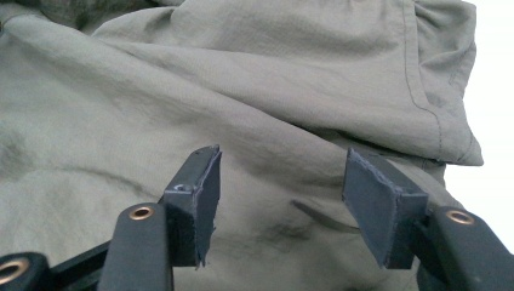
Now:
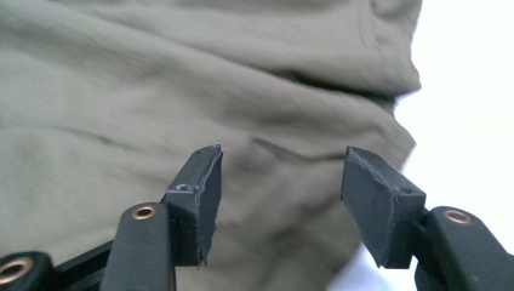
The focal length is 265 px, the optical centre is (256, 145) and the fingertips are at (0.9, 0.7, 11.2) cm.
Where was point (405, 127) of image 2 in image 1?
[456, 199]
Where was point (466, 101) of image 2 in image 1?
out of view
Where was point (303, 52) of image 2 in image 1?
[347, 108]
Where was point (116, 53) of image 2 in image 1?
[154, 98]
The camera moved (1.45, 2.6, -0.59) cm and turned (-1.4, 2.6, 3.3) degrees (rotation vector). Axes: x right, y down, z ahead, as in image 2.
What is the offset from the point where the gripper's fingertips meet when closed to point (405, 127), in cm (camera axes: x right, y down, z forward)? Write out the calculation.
Match in image 1: (456, 199)
Lens distortion: small
Without the rotation = (456, 199) rotated by (1.4, -2.6, -3.3) degrees = (439, 180)
Disparity in y = 180 - 127 = 53 px
Pixels from centre = 180 - 145 = 35 px
Depth = (focal length * move down - pixels from centre * move ahead) / disparity = (265 * 2.6 - 35 * (-0.59)) / 53 = (689 - (-20.65)) / 53 = 709.65 / 53 = 13.4 cm
Right of the camera = (x - centre x) * depth / focal length = (405 - 256) * 13.4 / 265 = 7.5 cm
Down from the camera = (y - centre y) * depth / focal length = (127 - 145) * 13.4 / 265 = -0.9 cm
Offset = (right, down, depth) - fingertips = (7.5, -0.9, 13.4) - (0.9, 0.7, 11.2) = (6.6, -1.6, 2.2) cm
Would closing now pinch that exact spot? no
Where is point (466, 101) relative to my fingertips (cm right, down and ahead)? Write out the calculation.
Match in image 1: out of view, so can't triangulate
Depth by eye: about 15.1 cm
Right of the camera: about 12.1 cm
Down from the camera: about -2.6 cm
Offset = (right, down, depth) - fingertips = (12.1, -2.6, 15.1) - (0.9, 0.7, 11.2) = (11.2, -3.3, 3.9) cm
Would closing now pinch that exact spot? no
